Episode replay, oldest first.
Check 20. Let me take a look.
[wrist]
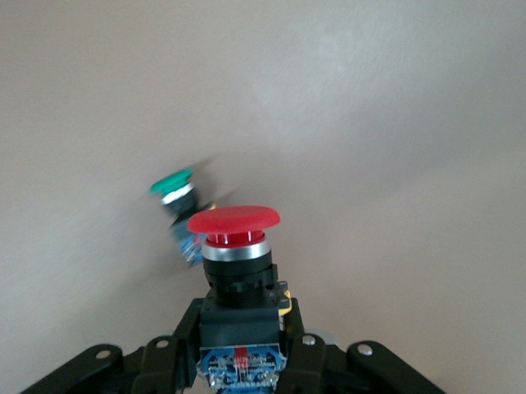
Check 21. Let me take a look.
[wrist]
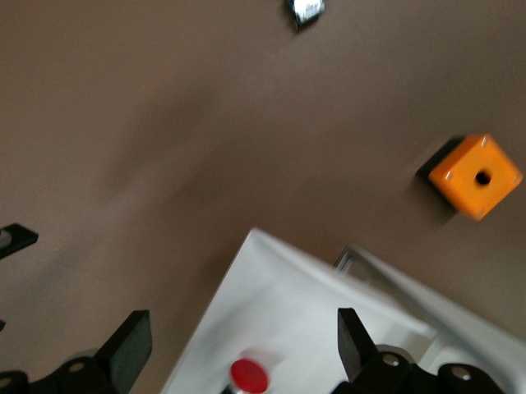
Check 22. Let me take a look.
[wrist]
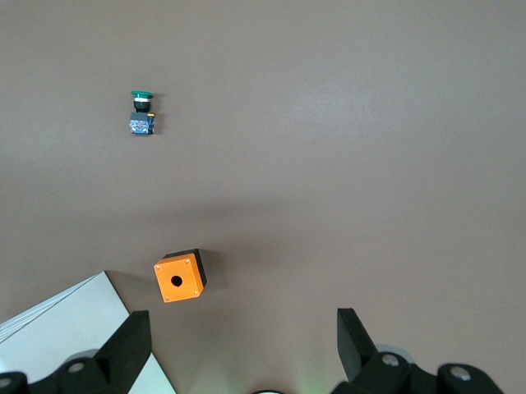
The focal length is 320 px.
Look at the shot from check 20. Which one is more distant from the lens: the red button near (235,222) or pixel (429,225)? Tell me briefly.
Pixel (429,225).
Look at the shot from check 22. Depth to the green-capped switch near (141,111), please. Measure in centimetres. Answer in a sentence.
I'd say 59.9 cm.
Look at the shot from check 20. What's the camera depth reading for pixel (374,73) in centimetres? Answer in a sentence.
Its depth is about 27.7 cm.
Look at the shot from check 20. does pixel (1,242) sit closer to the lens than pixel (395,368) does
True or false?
false
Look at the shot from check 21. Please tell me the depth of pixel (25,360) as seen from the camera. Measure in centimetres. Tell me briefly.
About 46.0 cm.
